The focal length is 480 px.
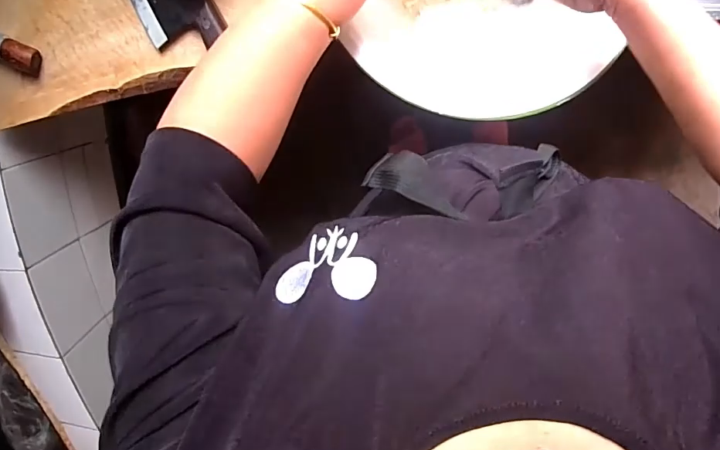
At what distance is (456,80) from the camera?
37.4 centimetres

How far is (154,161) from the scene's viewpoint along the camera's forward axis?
10.57 inches

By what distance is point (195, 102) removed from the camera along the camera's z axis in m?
0.272

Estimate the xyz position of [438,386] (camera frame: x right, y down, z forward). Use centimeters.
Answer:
(3.2, 7.2, 19.9)

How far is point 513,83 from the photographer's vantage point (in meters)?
0.372

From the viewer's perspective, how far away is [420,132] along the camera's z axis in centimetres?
122.9

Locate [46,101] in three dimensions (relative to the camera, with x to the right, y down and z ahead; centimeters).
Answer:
(-39.0, -12.7, 47.5)

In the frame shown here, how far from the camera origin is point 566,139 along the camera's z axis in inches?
48.98

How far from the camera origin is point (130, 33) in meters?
0.438

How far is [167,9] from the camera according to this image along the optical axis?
0.415 m

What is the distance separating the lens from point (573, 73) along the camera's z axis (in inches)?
14.40

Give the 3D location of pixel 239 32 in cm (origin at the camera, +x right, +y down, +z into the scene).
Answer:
(-8.0, -11.8, 27.9)
